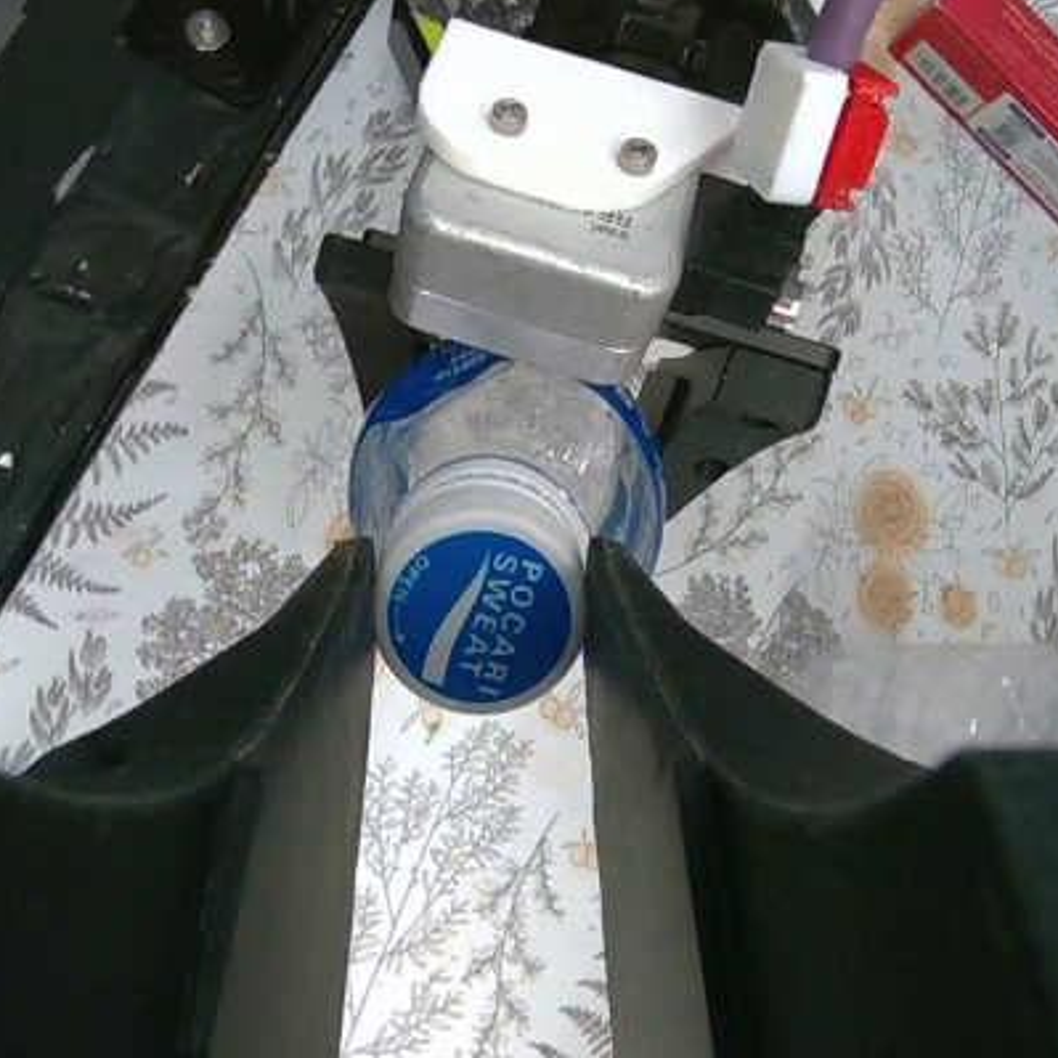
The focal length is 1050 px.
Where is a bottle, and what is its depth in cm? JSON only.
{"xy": [497, 462], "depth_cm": 15.1}
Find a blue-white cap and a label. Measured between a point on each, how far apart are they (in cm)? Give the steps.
Blue-white cap: pixel (483, 552), depth ≈ 13.7 cm
Label: pixel (478, 605), depth ≈ 13.8 cm
Offset in the image plane ≈ 0.7 cm
Depth offset = 13.8 − 13.7 = 0.1 cm
Distance = √(offset in the image plane² + depth offset²) = √(0.7² + 0.1²) = 0.7 cm
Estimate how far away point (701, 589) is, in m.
0.478
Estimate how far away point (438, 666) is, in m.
0.141
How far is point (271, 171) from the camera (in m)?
0.474
